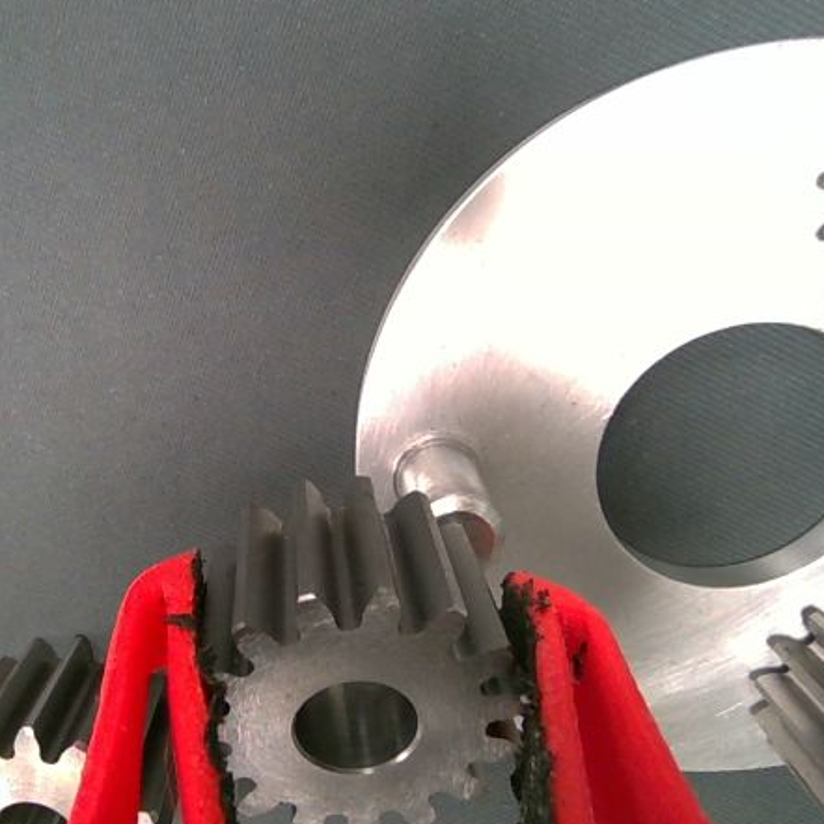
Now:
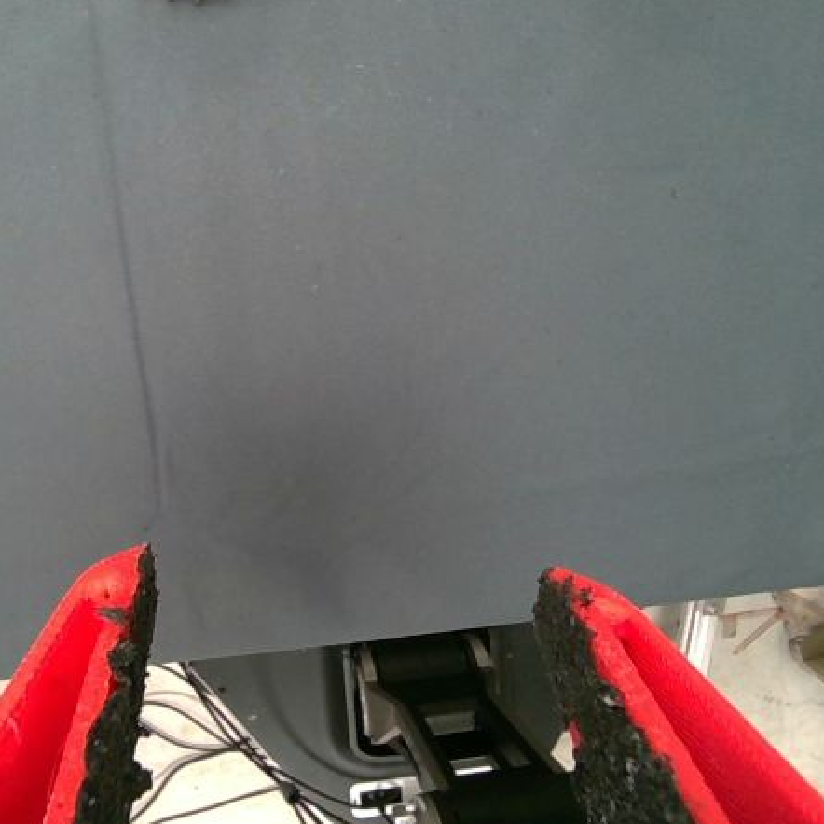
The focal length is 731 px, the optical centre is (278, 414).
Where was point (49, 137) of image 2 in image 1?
out of view
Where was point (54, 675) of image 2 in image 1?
on the gripper
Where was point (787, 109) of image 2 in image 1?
out of view
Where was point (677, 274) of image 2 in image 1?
out of view
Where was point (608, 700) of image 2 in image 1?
on the gripper
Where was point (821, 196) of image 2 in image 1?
out of view
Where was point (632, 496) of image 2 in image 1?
out of view
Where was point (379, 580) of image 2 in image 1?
out of view
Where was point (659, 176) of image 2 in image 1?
out of view
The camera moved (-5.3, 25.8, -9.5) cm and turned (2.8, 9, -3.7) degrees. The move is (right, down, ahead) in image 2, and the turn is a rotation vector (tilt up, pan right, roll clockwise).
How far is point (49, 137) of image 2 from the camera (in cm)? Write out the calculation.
Same point in image 1: out of view, so can't triangulate
Depth ≈ 27.3 cm
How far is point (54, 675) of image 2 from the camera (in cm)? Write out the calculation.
Same point in image 1: it moves with the camera, so can't triangulate
Depth ≈ 7.3 cm
